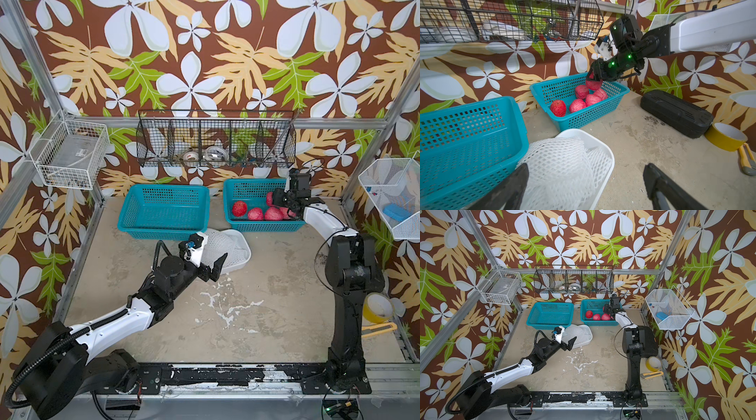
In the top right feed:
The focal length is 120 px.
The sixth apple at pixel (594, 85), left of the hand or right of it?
The answer is right.
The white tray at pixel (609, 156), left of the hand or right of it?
The answer is right.
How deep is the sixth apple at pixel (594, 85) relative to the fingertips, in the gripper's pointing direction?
About 42.5 cm, forward only.
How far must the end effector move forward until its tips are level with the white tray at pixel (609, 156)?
Roughly 12.7 cm ahead of the tips.
